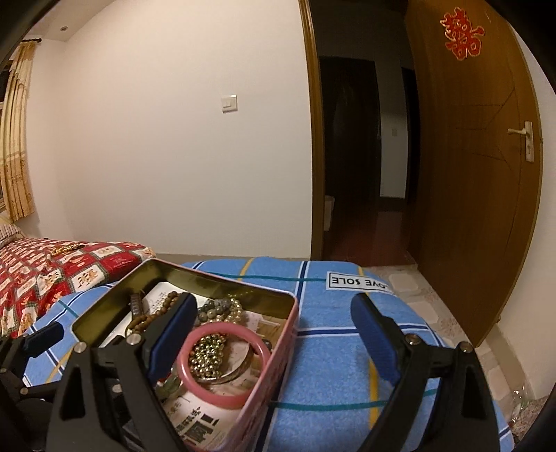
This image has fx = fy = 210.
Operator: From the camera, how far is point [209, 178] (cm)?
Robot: 120.0cm
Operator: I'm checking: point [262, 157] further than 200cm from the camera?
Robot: no
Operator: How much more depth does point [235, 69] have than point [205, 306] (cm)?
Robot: 69.1cm
